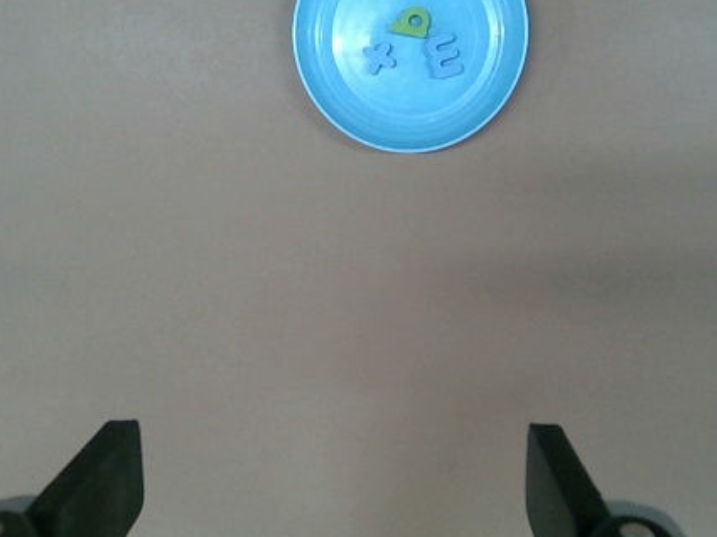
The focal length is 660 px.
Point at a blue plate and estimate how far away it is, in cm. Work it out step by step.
Position in the image: (338, 88)
Endpoints: (292, 32), (528, 32)
Size in the image = 528 - 292 = 236 px
Physical size: about 19.9 cm
Distance from the camera = focal length * physical size / size in the image = 660 * 19.9 / 236 = 55.7 cm
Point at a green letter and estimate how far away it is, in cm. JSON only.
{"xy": [415, 22], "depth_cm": 56.4}
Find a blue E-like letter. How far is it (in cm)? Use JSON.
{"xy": [446, 58], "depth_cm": 56.7}
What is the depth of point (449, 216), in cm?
60.0
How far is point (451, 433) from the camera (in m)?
0.637
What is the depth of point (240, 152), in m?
0.597
